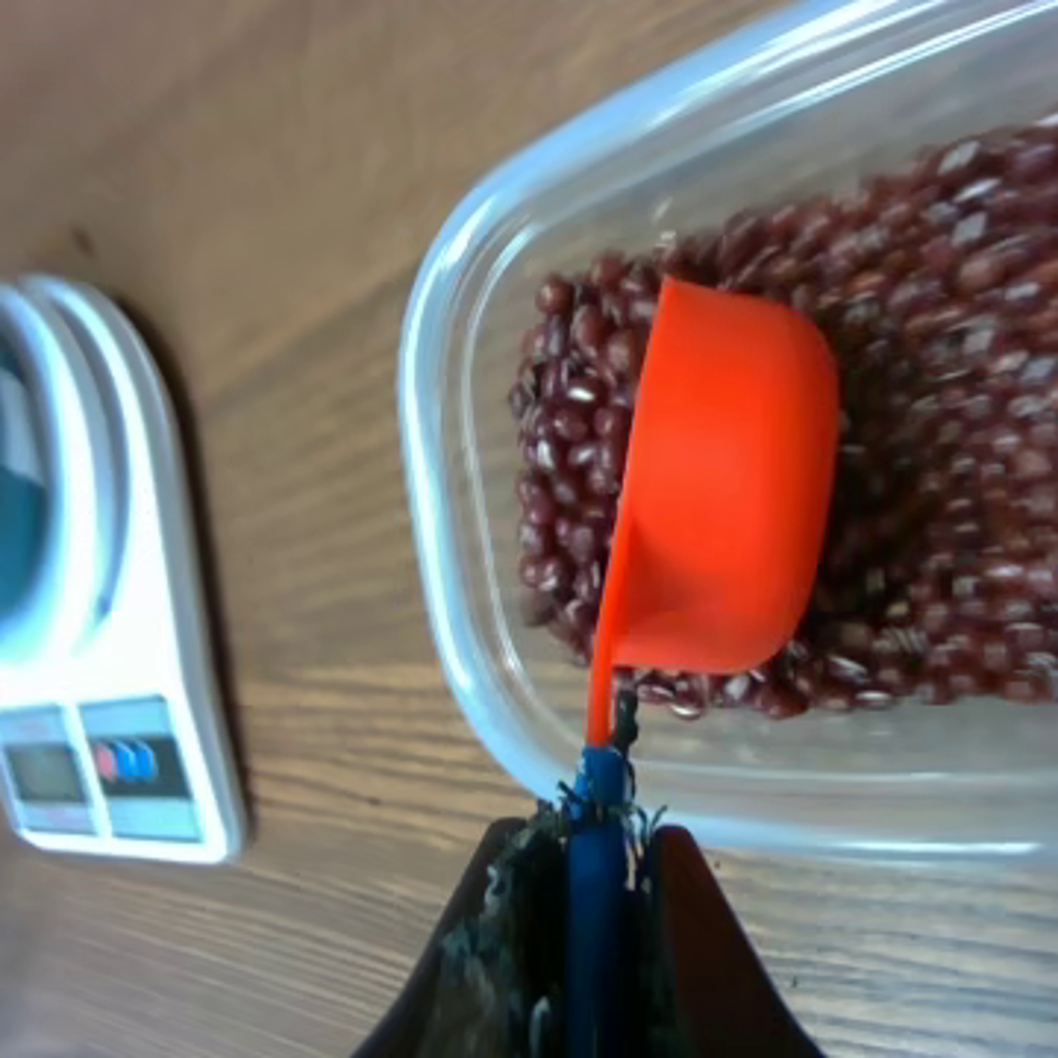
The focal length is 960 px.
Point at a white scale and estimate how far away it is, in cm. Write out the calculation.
Position in the image: (95, 674)
Edges: (28, 281), (126, 857)
Apparent span = √((126 - 28)² + (857 - 281)²) = 584 px
Actual span ≈ 21.8 cm
Distance = focal length × actual span / apparent span = 960 × 21.8 / 584 = 35.8 cm
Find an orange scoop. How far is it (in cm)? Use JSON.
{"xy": [724, 504], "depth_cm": 13.5}
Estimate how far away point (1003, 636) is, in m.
0.158
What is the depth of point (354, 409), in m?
0.295
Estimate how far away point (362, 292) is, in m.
0.289
